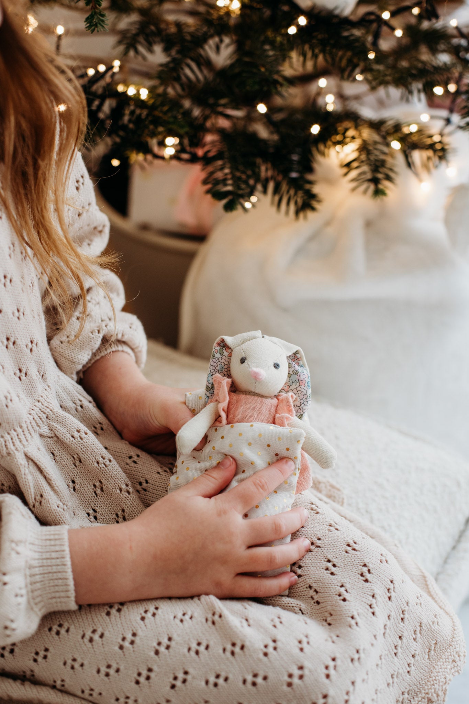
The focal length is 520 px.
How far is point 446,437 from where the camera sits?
1051mm

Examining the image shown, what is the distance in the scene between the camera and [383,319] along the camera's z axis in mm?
950

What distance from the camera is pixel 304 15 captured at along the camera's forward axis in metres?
0.73

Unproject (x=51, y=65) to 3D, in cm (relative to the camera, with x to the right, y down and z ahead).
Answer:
(-17, -26, 47)

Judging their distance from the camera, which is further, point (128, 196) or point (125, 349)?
point (128, 196)

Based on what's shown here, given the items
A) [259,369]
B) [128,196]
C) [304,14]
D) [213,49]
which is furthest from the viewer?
[128,196]

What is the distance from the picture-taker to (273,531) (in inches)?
17.1

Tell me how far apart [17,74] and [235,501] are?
401mm

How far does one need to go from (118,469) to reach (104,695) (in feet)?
0.58

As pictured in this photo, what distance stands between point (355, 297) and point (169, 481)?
57cm

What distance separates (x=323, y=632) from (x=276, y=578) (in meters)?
0.06

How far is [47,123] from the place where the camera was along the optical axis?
18.1 inches

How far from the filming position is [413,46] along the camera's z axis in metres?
0.83

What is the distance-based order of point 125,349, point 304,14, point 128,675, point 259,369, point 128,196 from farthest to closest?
point 128,196 > point 304,14 > point 125,349 > point 259,369 > point 128,675

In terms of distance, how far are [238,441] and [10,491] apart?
20 cm

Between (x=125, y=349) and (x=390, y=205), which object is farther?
(x=390, y=205)

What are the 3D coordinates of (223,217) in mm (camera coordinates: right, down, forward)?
(-25, -320, 1238)

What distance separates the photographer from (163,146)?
33.5 inches

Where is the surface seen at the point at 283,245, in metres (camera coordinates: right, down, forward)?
(0.09, -0.19, 0.93)

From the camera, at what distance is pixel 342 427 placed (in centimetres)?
79

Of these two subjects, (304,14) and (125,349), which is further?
(304,14)

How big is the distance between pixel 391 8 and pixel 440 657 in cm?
96

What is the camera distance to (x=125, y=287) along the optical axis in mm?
1429
